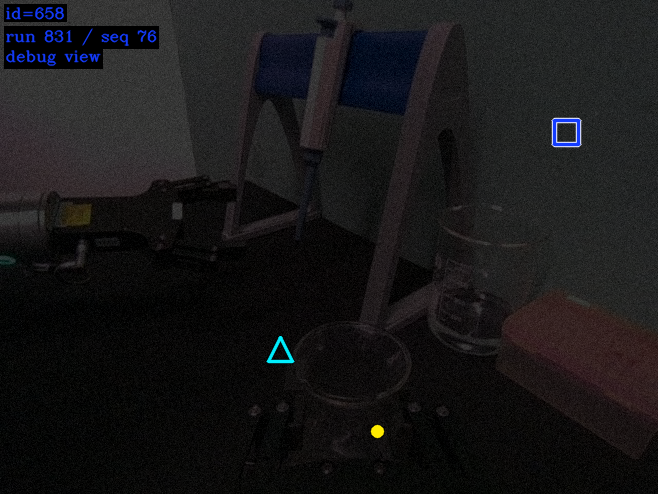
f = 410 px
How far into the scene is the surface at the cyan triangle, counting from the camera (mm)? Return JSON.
{"estimate_mm": 377}
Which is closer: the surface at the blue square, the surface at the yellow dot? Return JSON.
{"estimate": "surface at the yellow dot"}
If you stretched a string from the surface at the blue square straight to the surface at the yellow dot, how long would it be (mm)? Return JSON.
{"estimate_mm": 323}
